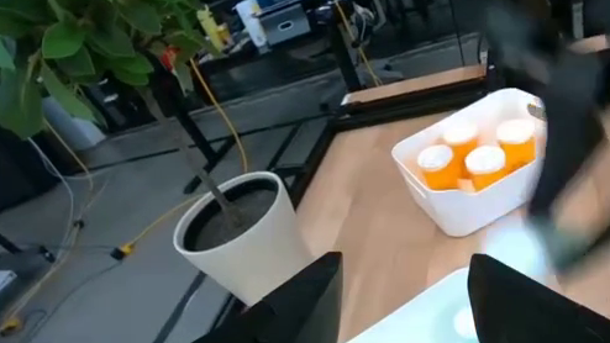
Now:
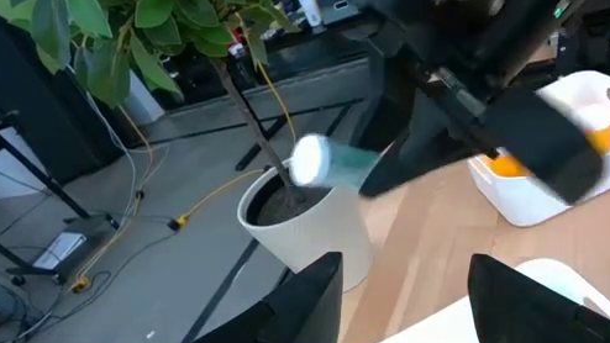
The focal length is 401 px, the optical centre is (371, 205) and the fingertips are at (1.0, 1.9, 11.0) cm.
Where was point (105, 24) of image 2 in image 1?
[8, 54]
